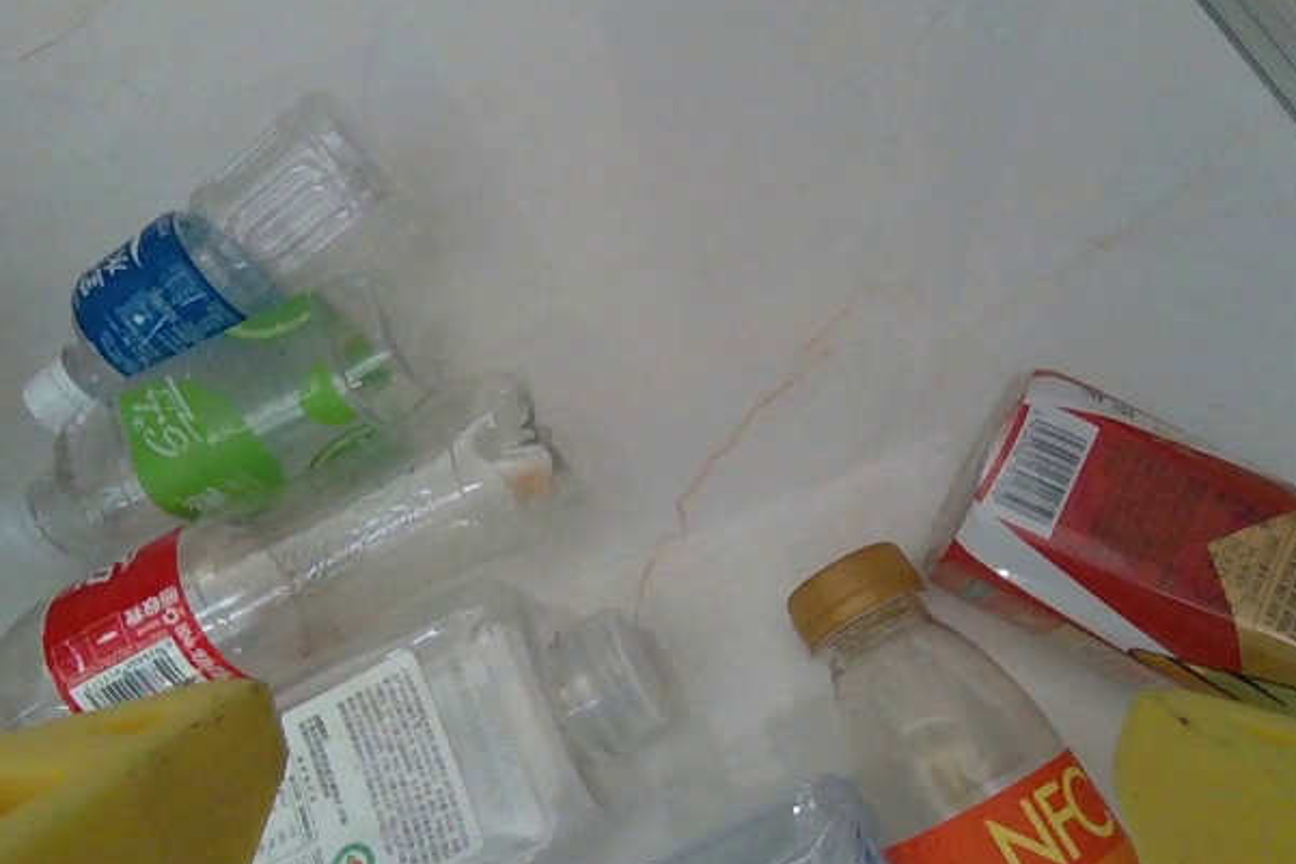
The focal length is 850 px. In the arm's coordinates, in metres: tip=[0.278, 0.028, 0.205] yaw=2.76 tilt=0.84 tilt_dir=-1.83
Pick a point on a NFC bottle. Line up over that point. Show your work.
NFC bottle: at (980, 813)
Going straight down, the gripper lands at: (772, 739)
Gap right in the picture ≈ 0.053 m
Gap up in the picture ≈ -0.017 m
Picture right, in the arm's axes = (cos(yaw), sin(yaw)) = (cos(2.76), sin(2.76)) = (-0.928, 0.372)
Picture up, in the arm's axes = (-sin(yaw), cos(yaw)) = (-0.372, -0.928)
Move = gap right × picture right + gap up × picture up = 0.053 × (-0.928, 0.372) + (-0.017) × (-0.372, -0.928) = (-0.043, 0.035) m
Target = tip + move = (0.278, 0.028) + (-0.043, 0.035) = (0.235, 0.063) m
Length of the move = √((-0.043)² + 0.035²) = 0.055 m
Lined up already (within 0.02 m)? 0.055 ≥ 0.02, so no
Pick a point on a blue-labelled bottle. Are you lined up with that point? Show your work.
Blue-labelled bottle: at (156, 294)
Going straight down, the gripper lands at: (772, 739)
Gap right in the picture ≈ -0.208 m
Gap up in the picture ≈ 0.144 m
Picture right, in the arm's axes = (cos(yaw), sin(yaw)) = (cos(2.76), sin(2.76)) = (-0.928, 0.372)
Picture up, in the arm's axes = (-sin(yaw), cos(yaw)) = (-0.372, -0.928)
Move = gap right × picture right + gap up × picture up = -0.208 × (-0.928, 0.372) + 0.144 × (-0.372, -0.928) = (0.139, -0.211) m
Target = tip + move = (0.278, 0.028) + (0.139, -0.211) = (0.417, -0.183) m
Length of the move = √(0.139² + (-0.211)²) = 0.253 m
Lined up (within 0.02 m)? 0.253 ≥ 0.02, so no
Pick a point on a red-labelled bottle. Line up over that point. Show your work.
Red-labelled bottle: at (1165, 533)
Going straight down, the gripper lands at: (772, 739)
Gap right in the picture ≈ 0.105 m
Gap up in the picture ≈ 0.050 m
Picture right, in the arm's axes = (cos(yaw), sin(yaw)) = (cos(2.76), sin(2.76)) = (-0.928, 0.372)
Picture up, in the arm's axes = (-sin(yaw), cos(yaw)) = (-0.372, -0.928)
Move = gap right × picture right + gap up × picture up = 0.105 × (-0.928, 0.372) + 0.050 × (-0.372, -0.928) = (-0.116, -0.007) m
Target = tip + move = (0.278, 0.028) + (-0.116, -0.007) = (0.162, 0.021) m
Length of the move = √((-0.116)² + (-0.007)²) = 0.116 m
Lined up already (within 0.02 m)? 0.116 ≥ 0.02, so no
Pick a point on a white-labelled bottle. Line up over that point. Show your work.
White-labelled bottle: at (400, 759)
Going straight down, the gripper lands at: (772, 739)
Gap right in the picture ≈ -0.104 m
Gap up in the picture ≈ -0.006 m
Picture right, in the arm's axes = (cos(yaw), sin(yaw)) = (cos(2.76), sin(2.76)) = (-0.928, 0.372)
Picture up, in the arm's axes = (-sin(yaw), cos(yaw)) = (-0.372, -0.928)
Move = gap right × picture right + gap up × picture up = -0.104 × (-0.928, 0.372) + (-0.006) × (-0.372, -0.928) = (0.099, -0.033) m
Target = tip + move = (0.278, 0.028) + (0.099, -0.033) = (0.377, -0.005) m
Length of the move = √(0.099² + (-0.033)²) = 0.104 m
Lined up already (within 0.02 m)? 0.104 ≥ 0.02, so no
